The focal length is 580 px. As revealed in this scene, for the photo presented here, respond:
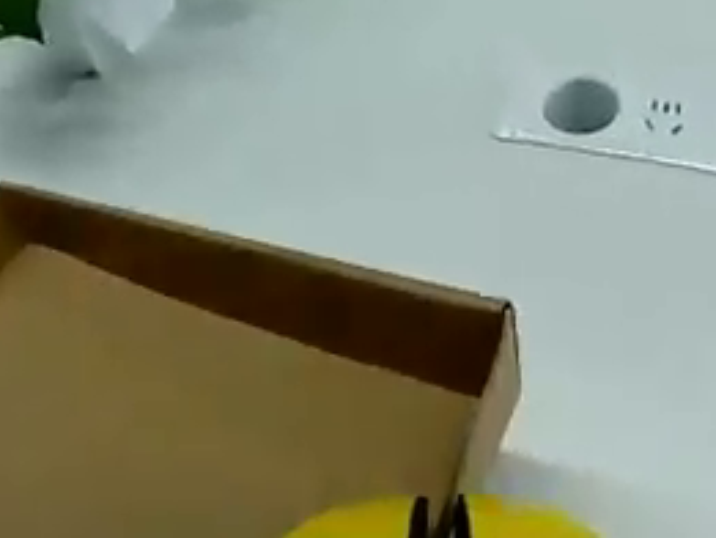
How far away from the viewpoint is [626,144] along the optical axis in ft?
0.85

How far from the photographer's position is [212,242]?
19.2 centimetres

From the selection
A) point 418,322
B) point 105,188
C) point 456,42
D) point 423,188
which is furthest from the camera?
point 105,188

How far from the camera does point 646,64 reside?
27.9 centimetres

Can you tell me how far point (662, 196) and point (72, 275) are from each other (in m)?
0.28

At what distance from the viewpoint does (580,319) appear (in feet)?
0.73

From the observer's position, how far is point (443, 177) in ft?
0.95

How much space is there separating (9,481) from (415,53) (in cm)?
32.8

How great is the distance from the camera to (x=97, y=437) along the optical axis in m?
0.19

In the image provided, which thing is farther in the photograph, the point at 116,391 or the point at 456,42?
the point at 456,42

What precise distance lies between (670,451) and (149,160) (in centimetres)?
37.5

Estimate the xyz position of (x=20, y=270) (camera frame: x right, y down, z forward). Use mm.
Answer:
(-189, 3, 282)

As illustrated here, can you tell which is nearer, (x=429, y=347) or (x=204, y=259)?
(x=429, y=347)

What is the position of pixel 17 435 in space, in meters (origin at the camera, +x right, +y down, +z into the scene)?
(-0.144, 0.070, 0.205)

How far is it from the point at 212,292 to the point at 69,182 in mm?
302

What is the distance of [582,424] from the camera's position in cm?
20.2

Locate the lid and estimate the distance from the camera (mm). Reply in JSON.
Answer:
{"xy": [218, 418], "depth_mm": 185}

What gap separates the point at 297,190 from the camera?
32.3 cm
